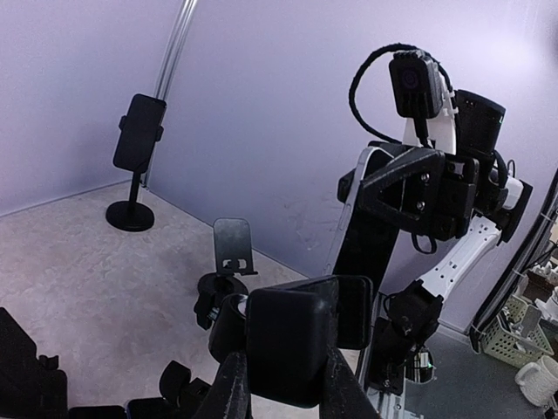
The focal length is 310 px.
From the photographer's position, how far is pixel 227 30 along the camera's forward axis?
68.8 centimetres

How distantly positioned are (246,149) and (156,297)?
426 millimetres

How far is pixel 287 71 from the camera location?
0.665 m

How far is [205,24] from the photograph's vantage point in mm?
703

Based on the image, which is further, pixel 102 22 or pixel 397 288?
pixel 397 288

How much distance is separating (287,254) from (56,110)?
64.4 cm

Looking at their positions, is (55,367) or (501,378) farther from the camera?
(501,378)

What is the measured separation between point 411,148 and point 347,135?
0.456m

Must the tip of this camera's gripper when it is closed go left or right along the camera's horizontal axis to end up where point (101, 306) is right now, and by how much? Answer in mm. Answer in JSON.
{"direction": "left", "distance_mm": 267}

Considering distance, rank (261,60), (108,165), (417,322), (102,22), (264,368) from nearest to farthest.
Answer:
(264,368)
(417,322)
(102,22)
(261,60)
(108,165)

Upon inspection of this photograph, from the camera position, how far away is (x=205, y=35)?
711 millimetres

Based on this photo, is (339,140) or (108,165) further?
(108,165)

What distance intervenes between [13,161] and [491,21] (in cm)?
104.5

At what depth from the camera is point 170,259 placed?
56.4 centimetres

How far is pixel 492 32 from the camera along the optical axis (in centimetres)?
47.9

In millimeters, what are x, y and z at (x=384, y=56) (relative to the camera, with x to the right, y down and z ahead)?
(225, -329, 579)

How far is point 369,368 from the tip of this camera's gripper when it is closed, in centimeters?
44.8

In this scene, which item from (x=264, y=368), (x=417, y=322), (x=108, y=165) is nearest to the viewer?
(x=264, y=368)

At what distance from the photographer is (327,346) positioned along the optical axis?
8.2 cm

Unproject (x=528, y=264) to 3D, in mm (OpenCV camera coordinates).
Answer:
(572, 126, 540)

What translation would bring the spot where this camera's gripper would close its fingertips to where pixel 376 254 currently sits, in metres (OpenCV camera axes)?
(0.068, -0.019, 0.118)

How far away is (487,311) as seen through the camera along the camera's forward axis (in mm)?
604

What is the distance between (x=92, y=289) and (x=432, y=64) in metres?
0.519

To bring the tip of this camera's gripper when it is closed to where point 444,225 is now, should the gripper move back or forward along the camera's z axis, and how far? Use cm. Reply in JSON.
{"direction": "forward", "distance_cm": 11.5}

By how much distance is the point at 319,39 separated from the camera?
621 millimetres

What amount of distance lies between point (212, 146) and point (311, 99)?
28.6cm

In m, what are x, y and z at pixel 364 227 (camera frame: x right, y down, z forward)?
(0.055, 0.011, 0.196)
